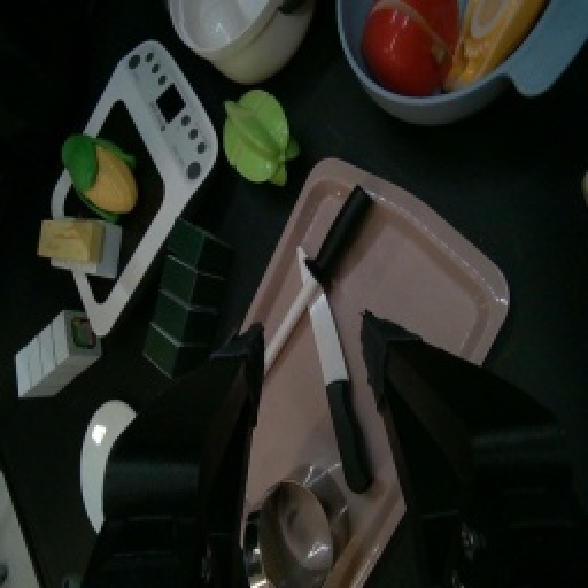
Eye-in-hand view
Question: Depth reading at point 138,97? Measure in centimeters. Just the number.
Answer: 33.0

Question: ok so point 233,313 and point 515,338, which one is further away from the camera in this shot
Answer: point 233,313

Question: Figure out whether point 375,33 or point 187,76 is nearer the camera.
Answer: point 375,33

Question: If I drew a straight line from point 138,97 to point 515,338, how long would it be? Measure in centimeters. Just the number.
Answer: 33.5

Question: Give the depth of point 76,444 relative to the camera. Measure in centimeters. Just the number.
Answer: 36.3

